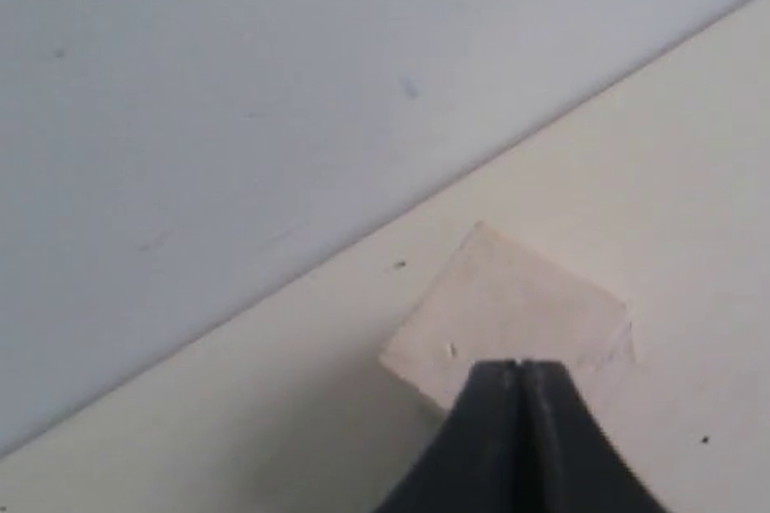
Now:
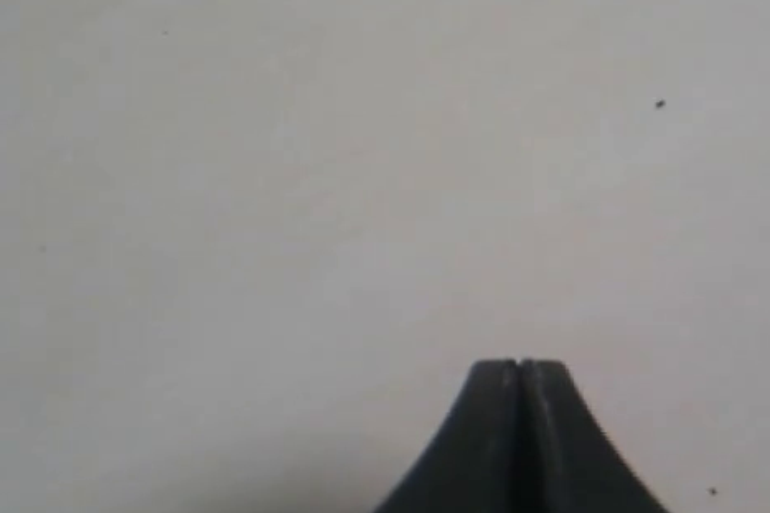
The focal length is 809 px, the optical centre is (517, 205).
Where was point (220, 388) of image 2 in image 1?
out of view
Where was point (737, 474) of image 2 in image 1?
out of view
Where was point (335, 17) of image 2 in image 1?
out of view
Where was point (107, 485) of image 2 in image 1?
out of view
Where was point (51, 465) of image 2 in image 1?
out of view
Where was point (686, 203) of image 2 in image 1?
out of view
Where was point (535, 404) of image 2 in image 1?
on the gripper
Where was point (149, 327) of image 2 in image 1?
out of view
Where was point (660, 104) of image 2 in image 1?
out of view
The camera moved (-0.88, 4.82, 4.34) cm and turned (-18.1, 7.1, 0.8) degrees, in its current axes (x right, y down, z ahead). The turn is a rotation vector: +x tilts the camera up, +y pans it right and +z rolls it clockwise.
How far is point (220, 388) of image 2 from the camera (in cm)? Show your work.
Match in image 1: out of view, so can't triangulate
Estimated depth: about 14.9 cm
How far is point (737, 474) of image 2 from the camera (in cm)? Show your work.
Match in image 1: out of view, so can't triangulate
Estimated depth: about 14.5 cm
